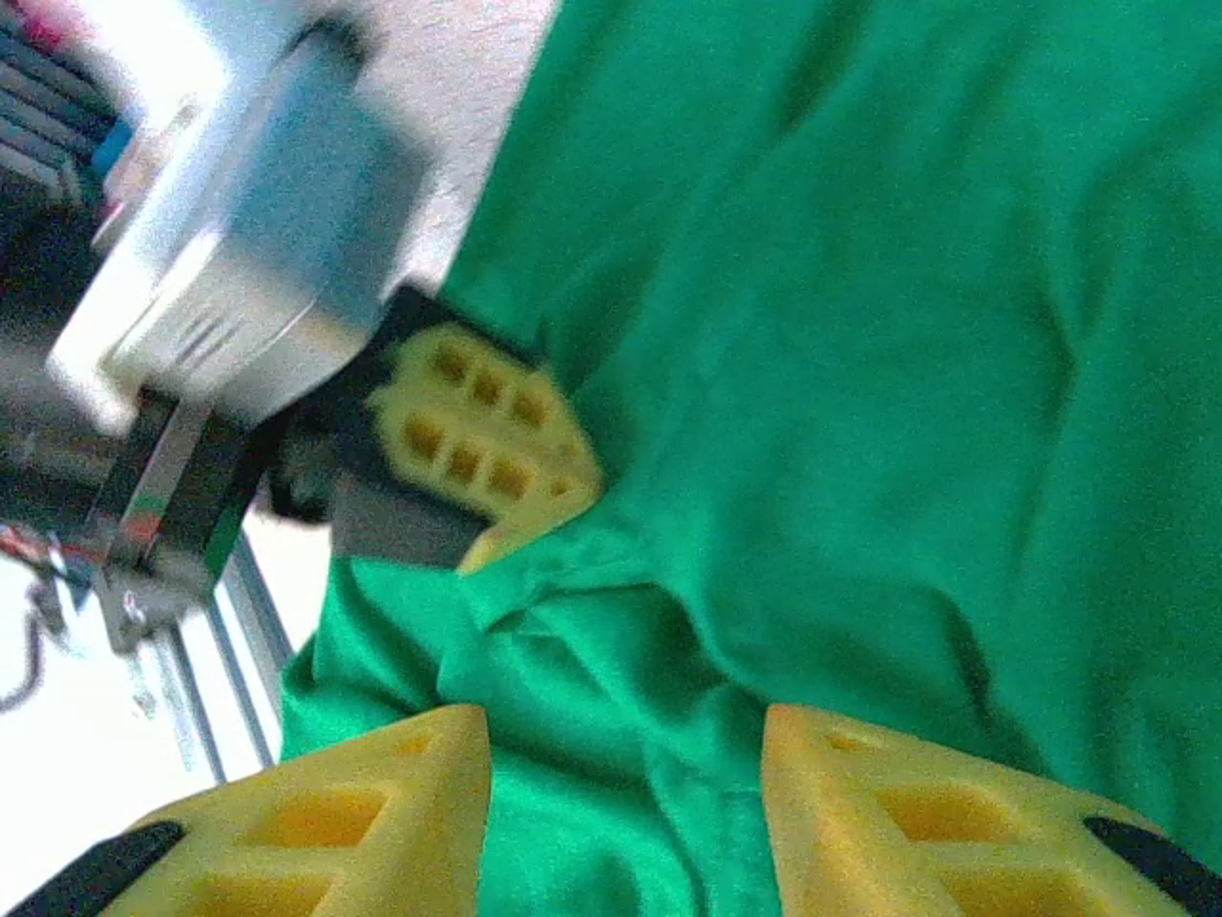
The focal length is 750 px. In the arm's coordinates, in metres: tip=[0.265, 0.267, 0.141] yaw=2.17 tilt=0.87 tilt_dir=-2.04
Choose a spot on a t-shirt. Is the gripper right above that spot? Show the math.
T-shirt: at (900, 287)
Spot straight below the gripper: (834, 708)
Offset right in the picture ≈ 0.026 m
Offset up in the picture ≈ 0.104 m
Picture right, in the arm's axes = (cos(yaw), sin(yaw)) = (cos(2.17), sin(2.17)) = (-0.564, 0.826)
Picture up, in the arm's axes = (-sin(yaw), cos(yaw)) = (-0.826, -0.564)
Move = offset right * picture right + offset up * picture up = 0.026 * (-0.564, 0.826) + 0.104 * (-0.826, -0.564) = (-0.101, -0.037) m
New position = tip + move = (0.265, 0.267) + (-0.101, -0.037) = (0.164, 0.230) m
Length of the move = sqrt((-0.101)^2 + (-0.037)^2) = 0.108 m
Lined up (within 0.02 m)? 0.108 >= 0.02, so no
